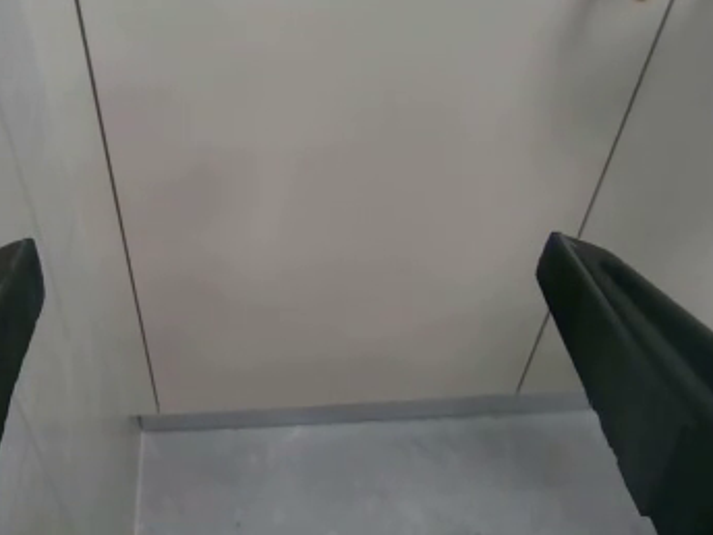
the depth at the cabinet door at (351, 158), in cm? 54.3 centimetres
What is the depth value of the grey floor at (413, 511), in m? 0.773 metres
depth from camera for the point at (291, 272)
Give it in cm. 61.4 centimetres
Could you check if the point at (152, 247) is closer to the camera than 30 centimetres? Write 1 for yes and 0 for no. 0
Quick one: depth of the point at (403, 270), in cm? 64.2 centimetres
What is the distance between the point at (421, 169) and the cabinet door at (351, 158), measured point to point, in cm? 6.1 centimetres
